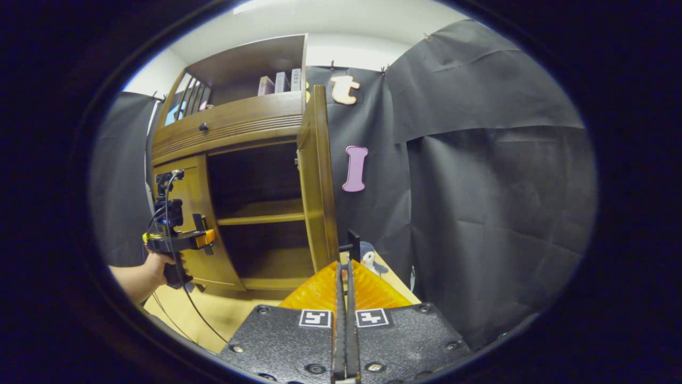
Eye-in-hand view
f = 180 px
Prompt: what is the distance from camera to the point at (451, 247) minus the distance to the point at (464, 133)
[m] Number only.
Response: 0.090

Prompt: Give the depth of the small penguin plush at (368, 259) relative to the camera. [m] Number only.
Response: 0.526

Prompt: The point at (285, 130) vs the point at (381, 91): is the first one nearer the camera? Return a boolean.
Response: true

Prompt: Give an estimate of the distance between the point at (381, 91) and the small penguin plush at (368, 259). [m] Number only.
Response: 1.243

